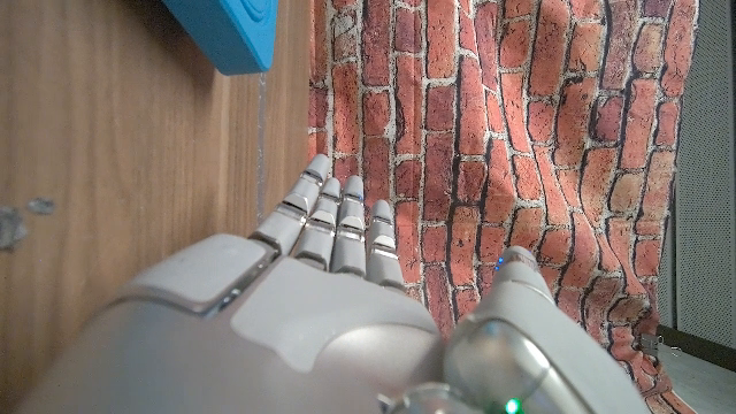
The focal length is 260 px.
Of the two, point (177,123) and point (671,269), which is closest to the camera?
Point (177,123).

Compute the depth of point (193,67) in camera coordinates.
17.7 cm.

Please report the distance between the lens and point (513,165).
56.6 cm.

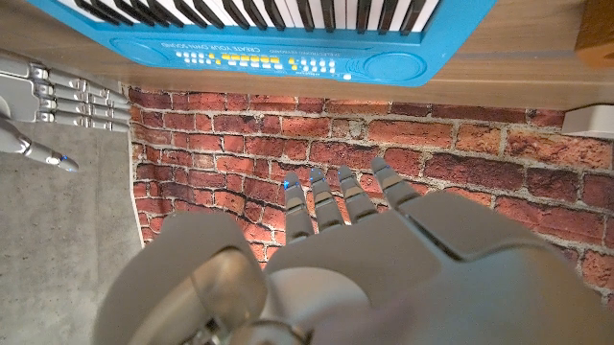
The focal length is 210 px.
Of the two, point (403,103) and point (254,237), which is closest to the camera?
Point (403,103).

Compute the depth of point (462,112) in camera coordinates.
51.0 cm.

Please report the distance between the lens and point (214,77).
57.1 cm.

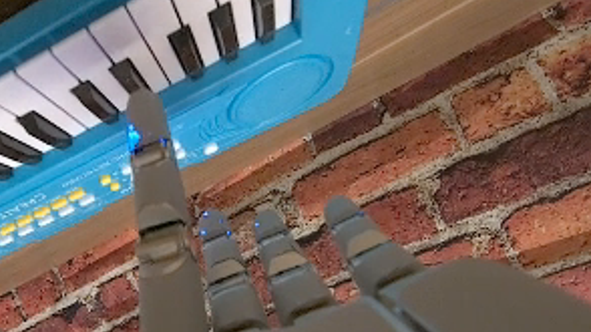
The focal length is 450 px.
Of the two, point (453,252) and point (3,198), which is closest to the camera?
Point (3,198).

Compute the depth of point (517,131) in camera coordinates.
58.5 cm.

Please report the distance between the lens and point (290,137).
60.0 cm.

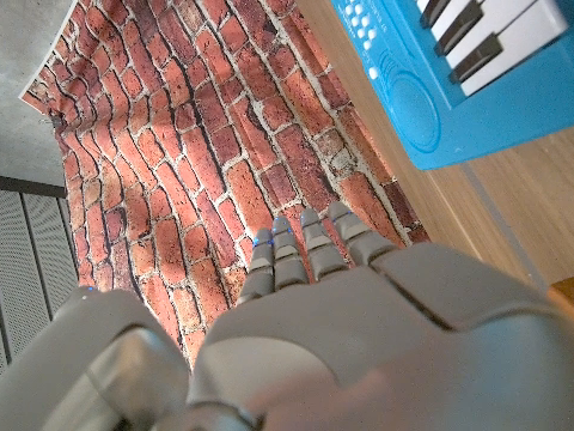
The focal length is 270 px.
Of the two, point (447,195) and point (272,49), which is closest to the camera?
Point (447,195).

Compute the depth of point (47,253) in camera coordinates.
123.2 cm.

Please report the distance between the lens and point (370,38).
24.0 cm.

